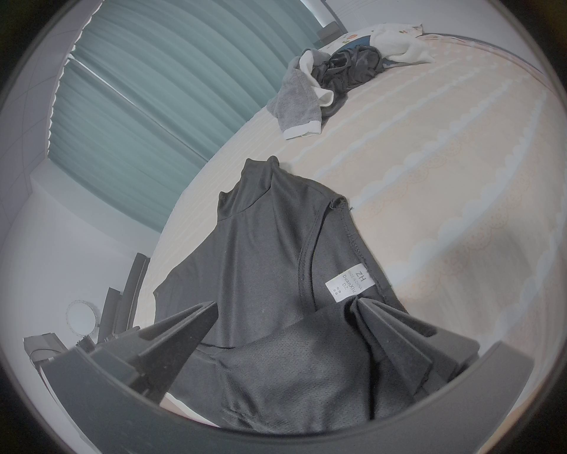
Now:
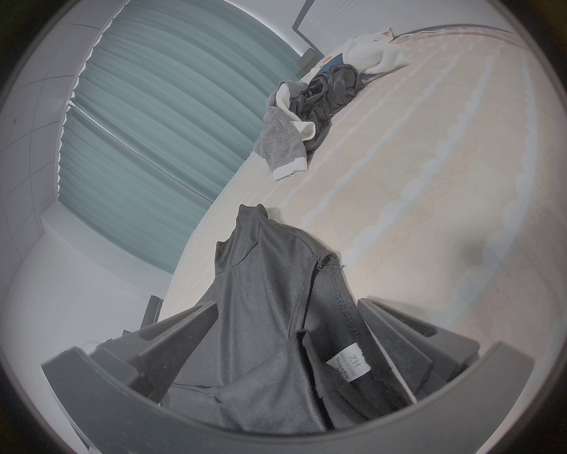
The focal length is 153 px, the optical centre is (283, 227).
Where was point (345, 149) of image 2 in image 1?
[360, 120]
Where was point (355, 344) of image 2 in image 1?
[361, 264]
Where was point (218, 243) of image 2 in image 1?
[221, 193]
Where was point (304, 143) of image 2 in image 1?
[321, 108]
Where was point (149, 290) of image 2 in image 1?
[135, 248]
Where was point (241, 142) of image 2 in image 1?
[246, 103]
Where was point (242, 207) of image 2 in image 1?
[249, 160]
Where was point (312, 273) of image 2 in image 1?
[324, 212]
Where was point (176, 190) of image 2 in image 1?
[171, 146]
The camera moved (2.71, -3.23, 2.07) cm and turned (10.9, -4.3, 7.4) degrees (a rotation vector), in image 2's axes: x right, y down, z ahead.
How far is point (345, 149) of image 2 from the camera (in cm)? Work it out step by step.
Match in image 1: (360, 120)
Lens distortion: too large to triangulate
Depth by eye ≈ 19.9 cm
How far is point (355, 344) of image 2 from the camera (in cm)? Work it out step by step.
Match in image 1: (361, 264)
Lens distortion: too large to triangulate
Depth by eye ≈ 7.6 cm
